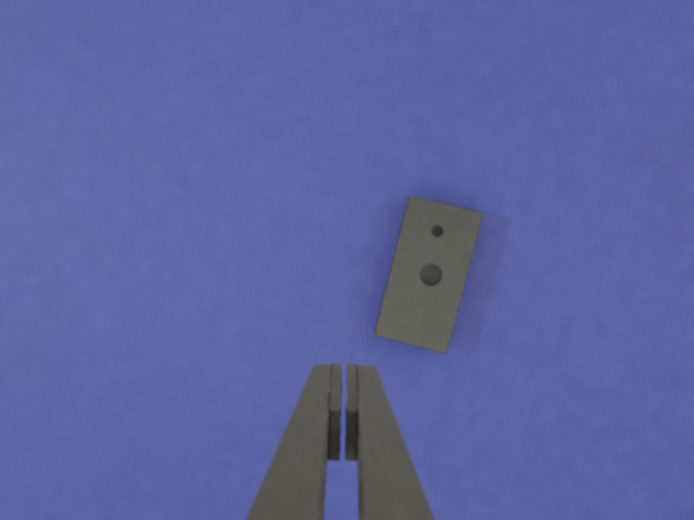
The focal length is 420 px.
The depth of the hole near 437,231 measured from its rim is 0.5 cm.
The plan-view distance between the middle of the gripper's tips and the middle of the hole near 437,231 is 4.9 cm.
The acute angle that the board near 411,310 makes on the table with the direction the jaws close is 78 degrees.
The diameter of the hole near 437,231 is 0.5 cm.
